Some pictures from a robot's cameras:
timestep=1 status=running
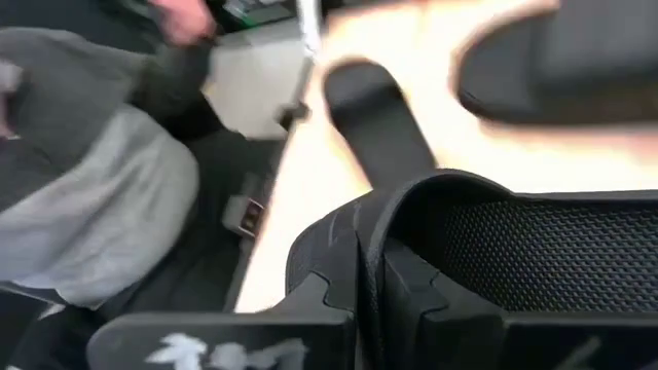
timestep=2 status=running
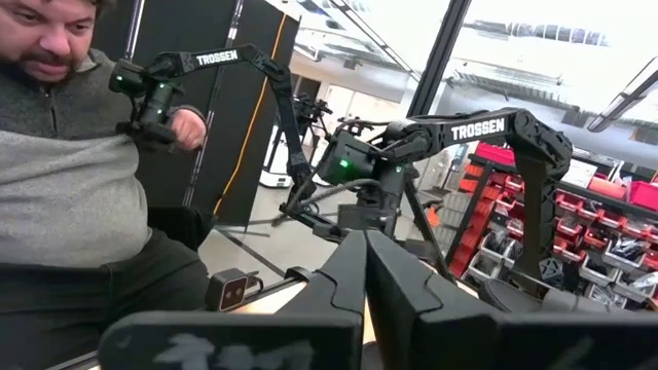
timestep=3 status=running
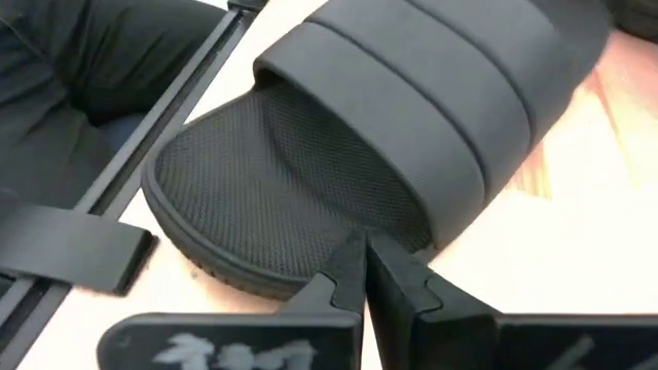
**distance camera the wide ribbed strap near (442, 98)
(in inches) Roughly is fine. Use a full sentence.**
From the lens, the wide ribbed strap near (442, 98) is about 4 inches away.

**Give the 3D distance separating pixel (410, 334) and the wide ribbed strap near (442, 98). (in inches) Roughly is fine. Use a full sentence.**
Pixel (410, 334) and the wide ribbed strap near (442, 98) sit about 3 inches from each other.

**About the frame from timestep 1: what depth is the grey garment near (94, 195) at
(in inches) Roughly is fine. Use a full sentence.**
Seen from the camera, the grey garment near (94, 195) lies at a depth of 24 inches.

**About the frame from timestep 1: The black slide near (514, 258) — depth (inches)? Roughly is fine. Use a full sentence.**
In camera coordinates, the black slide near (514, 258) has a depth of 5 inches.

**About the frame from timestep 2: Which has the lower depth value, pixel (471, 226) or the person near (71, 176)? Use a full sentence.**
In the depth comparison of pixel (471, 226) and the person near (71, 176), the closer one is the person near (71, 176).

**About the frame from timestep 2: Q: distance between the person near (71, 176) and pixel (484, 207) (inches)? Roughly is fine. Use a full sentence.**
The 3D distance between the person near (71, 176) and pixel (484, 207) comes to 82 inches.

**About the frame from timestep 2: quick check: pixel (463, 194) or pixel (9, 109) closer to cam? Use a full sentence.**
Between pixel (9, 109) and pixel (463, 194), the nearer to the camera turns out to be pixel (9, 109).

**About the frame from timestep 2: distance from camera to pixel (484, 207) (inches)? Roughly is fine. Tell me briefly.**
Pixel (484, 207) is at a depth of 82 inches.

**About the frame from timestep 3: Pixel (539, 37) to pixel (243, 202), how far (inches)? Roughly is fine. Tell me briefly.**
The distance of pixel (539, 37) from pixel (243, 202) is about 5 inches.

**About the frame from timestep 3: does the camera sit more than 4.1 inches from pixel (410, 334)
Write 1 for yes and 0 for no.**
0

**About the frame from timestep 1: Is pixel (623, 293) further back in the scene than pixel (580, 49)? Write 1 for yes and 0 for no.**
0

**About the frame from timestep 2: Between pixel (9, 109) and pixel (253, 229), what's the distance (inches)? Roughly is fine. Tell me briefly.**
The Euclidean distance from pixel (9, 109) to pixel (253, 229) measures 85 inches.

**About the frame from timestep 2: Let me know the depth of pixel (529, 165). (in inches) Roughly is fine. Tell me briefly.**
The camera depth at pixel (529, 165) is 22 inches.

